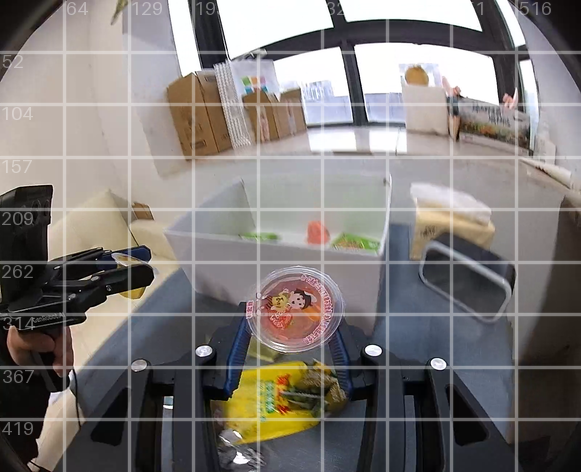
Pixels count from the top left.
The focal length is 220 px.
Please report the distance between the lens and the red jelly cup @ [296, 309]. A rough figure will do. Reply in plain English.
10 cm from the camera.
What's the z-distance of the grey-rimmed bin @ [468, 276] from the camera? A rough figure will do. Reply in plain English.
20 cm.
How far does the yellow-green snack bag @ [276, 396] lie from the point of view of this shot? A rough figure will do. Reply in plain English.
Approximately 17 cm.
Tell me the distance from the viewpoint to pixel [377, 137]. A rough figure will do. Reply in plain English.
Close to 55 cm.
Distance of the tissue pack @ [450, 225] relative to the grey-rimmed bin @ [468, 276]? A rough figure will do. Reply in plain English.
They're about 8 cm apart.
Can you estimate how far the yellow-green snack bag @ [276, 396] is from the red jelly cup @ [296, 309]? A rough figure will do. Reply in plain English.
Straight line: 12 cm.
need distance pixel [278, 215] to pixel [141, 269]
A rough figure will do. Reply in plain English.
roughly 31 cm
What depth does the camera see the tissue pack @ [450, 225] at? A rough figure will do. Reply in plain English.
Maybe 24 cm.
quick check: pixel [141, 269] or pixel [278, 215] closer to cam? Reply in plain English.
Pixel [141, 269] is nearer the lens.
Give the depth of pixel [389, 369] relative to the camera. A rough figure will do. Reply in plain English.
Somewhere near 6 cm.
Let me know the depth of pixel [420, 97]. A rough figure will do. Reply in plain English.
I'd say 51 cm.
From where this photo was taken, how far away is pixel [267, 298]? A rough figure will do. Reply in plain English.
11 cm, roughly.
